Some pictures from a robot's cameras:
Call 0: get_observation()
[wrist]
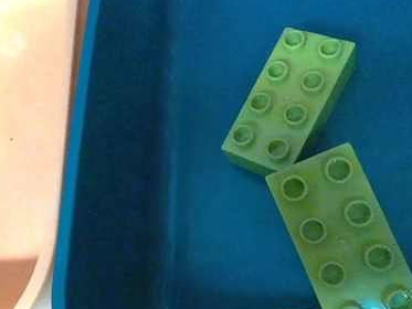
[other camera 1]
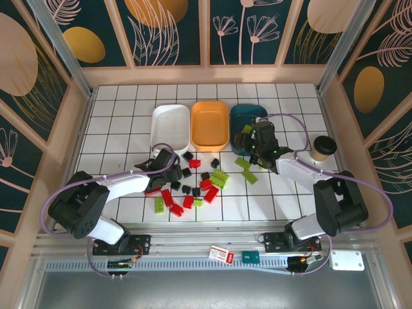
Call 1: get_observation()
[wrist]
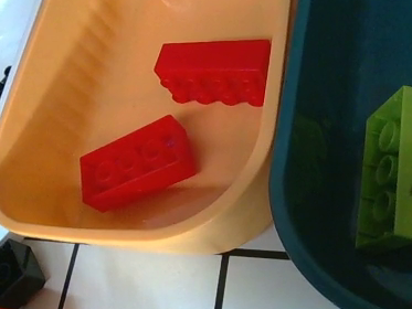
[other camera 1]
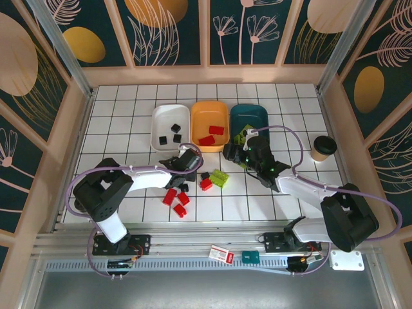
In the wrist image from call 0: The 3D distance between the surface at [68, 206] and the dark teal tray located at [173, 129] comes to 0.085 m.
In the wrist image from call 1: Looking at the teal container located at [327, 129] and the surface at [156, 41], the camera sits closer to the teal container located at [327, 129].
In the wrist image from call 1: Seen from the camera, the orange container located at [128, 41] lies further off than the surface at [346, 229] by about 0.123 m.
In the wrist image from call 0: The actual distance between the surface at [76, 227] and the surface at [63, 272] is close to 0.017 m.
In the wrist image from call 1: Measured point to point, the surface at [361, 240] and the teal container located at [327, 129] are 0.050 m apart.
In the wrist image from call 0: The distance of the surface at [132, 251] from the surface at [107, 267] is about 0.021 m.
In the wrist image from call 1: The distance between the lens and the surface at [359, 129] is 0.220 m.
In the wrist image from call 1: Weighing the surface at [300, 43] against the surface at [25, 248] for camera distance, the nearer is the surface at [300, 43].
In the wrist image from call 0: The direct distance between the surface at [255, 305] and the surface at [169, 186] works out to 0.068 m.
